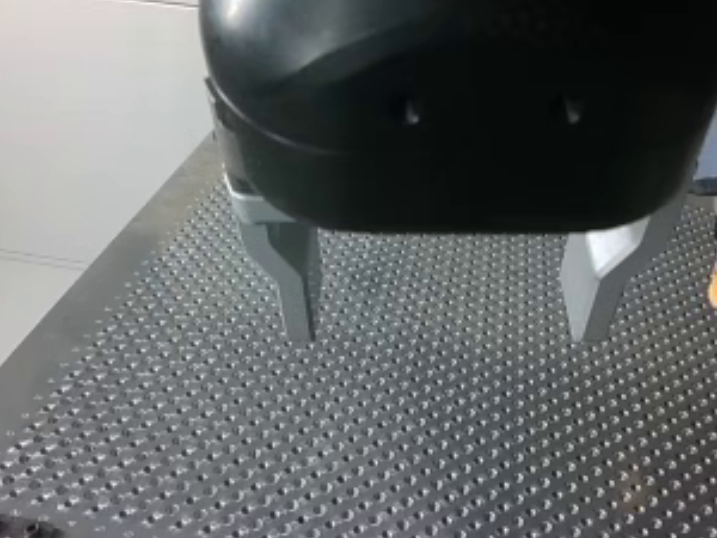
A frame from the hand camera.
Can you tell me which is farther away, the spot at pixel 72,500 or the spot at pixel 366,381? the spot at pixel 366,381
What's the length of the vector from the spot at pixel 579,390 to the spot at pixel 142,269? approximately 44.3 centimeters
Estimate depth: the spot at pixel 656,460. approximately 56.7 centimeters
